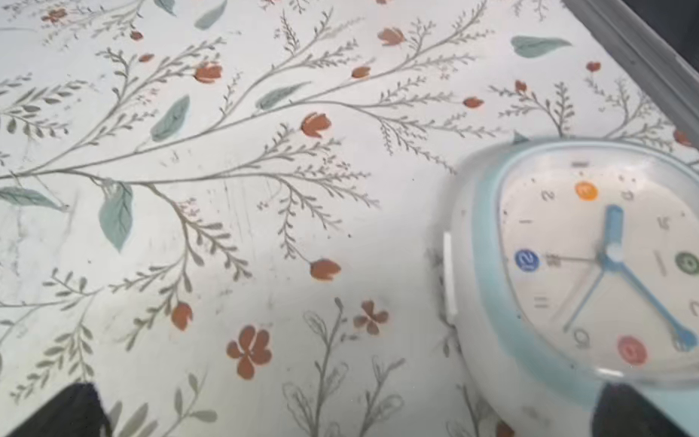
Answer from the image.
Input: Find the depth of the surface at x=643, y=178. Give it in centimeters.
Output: About 18.2 cm.
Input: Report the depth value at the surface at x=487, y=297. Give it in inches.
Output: I'd say 6.4 in.
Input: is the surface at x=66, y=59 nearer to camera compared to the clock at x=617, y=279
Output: No
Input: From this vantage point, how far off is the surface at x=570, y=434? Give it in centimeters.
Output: About 15.0 cm from the camera.
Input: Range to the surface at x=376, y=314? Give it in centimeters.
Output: Roughly 19.8 cm.
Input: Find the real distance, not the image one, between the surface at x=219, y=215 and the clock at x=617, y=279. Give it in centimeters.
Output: 15.5 cm or so.
